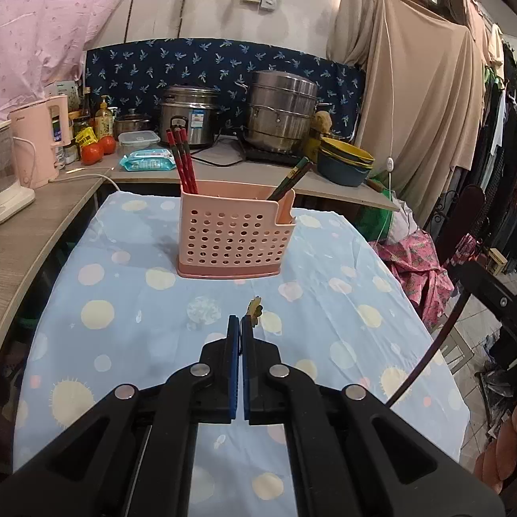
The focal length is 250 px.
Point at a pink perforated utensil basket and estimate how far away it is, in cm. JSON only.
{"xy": [234, 234], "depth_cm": 36.4}
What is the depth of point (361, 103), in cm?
99.0
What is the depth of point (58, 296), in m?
0.307
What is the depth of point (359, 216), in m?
1.020
